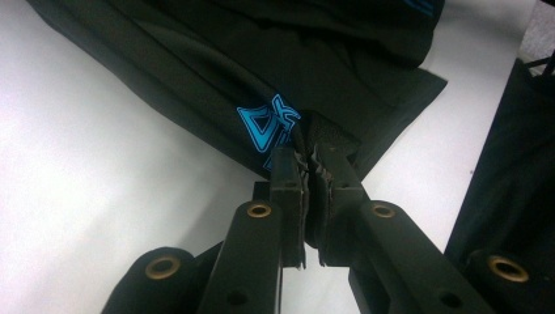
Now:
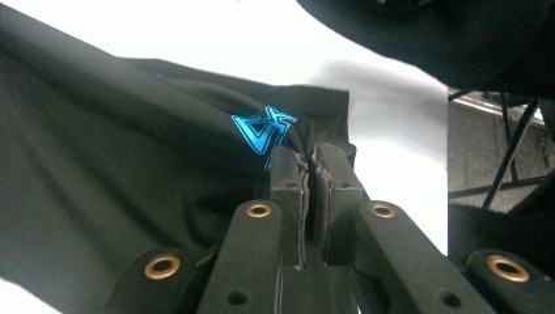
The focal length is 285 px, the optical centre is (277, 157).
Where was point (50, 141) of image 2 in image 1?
out of view
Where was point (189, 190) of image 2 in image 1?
out of view
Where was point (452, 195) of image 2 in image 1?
[490, 154]
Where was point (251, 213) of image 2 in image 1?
on the gripper
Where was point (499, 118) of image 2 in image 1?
out of view
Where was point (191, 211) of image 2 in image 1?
out of view
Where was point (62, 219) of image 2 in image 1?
out of view
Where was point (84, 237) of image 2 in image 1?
out of view
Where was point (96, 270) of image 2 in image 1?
out of view
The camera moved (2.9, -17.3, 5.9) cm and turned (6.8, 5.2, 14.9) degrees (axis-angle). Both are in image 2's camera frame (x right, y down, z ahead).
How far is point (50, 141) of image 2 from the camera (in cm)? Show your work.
Match in image 1: out of view, so can't triangulate
Estimated depth: about 20.2 cm
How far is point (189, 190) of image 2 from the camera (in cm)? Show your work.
Match in image 1: out of view, so can't triangulate
Estimated depth: about 20.0 cm
